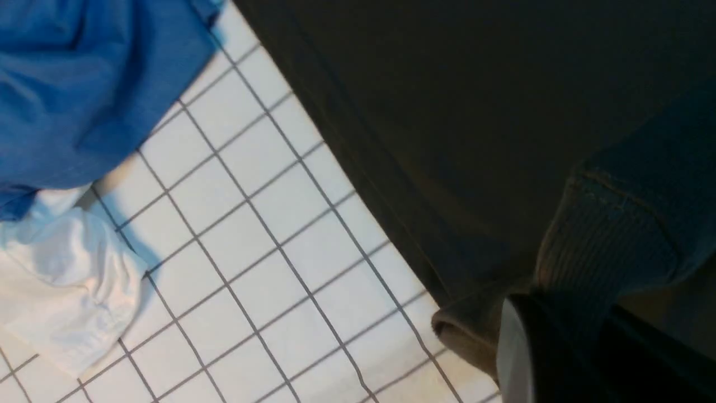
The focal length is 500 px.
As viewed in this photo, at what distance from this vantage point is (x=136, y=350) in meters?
0.372

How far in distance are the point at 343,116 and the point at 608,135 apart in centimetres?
16.3

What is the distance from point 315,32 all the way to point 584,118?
0.178 metres

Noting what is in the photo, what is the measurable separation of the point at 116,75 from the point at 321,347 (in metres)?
0.230

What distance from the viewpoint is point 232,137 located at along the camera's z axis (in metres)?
0.351

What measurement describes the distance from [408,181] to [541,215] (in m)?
0.085

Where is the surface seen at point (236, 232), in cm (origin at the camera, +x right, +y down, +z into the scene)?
(-8.5, 1.8, 35.3)

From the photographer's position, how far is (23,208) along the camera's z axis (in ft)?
1.150

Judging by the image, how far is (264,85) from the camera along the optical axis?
34.4cm

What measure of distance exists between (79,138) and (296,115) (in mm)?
146

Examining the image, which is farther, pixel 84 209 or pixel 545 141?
pixel 84 209

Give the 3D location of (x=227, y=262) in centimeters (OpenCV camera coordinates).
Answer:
(-9.2, 3.9, 35.5)

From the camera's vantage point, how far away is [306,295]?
34.5cm

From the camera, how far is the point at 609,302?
10.7cm

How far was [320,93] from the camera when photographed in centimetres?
33.6

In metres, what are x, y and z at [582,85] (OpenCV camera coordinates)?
(0.133, -0.073, 0.304)

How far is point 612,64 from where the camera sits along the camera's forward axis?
0.300 meters

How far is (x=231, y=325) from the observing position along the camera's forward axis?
357 mm

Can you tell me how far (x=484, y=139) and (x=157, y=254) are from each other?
0.794 ft
